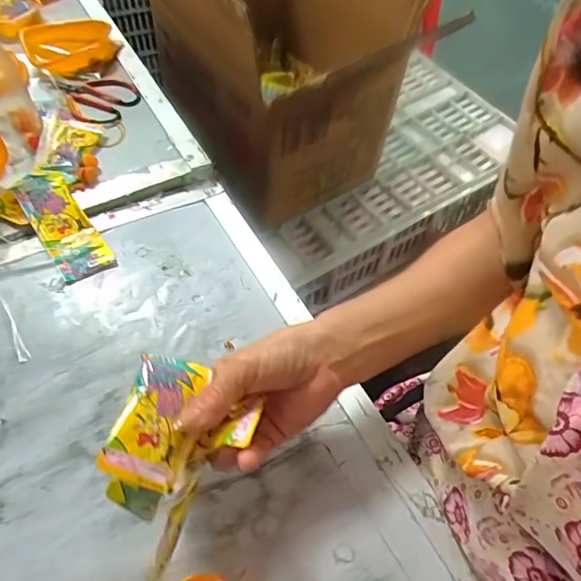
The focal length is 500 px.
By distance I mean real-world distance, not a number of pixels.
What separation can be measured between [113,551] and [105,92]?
1.632 feet

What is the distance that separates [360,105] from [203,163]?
0.27m

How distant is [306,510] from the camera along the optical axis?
1.218 ft

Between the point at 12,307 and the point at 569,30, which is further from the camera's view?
the point at 12,307

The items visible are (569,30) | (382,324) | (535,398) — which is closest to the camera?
(569,30)

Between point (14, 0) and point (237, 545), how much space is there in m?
0.74

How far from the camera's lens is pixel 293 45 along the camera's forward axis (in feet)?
2.88

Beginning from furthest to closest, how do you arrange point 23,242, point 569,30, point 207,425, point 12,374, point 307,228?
point 307,228 > point 23,242 > point 12,374 > point 207,425 > point 569,30

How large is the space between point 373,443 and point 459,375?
0.10m

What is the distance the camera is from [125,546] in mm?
351

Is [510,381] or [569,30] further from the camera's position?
[510,381]

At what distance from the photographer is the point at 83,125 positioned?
0.55 m

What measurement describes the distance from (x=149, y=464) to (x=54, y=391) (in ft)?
0.53

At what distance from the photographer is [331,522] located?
14.47 inches

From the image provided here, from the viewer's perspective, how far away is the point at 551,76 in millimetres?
233

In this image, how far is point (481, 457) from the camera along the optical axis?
306 mm

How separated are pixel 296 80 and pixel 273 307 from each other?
569 mm

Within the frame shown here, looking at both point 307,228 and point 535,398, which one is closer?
point 535,398

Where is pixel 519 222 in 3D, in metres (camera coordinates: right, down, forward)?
(0.141, -0.042, 0.307)

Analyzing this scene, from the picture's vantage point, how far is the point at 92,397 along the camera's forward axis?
40.2 centimetres

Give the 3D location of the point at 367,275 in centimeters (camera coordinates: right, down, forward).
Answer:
(14.0, -2.7, 89.6)

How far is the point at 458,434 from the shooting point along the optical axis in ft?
1.08

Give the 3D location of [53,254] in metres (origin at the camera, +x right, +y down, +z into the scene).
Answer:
(-0.224, -0.034, 0.469)
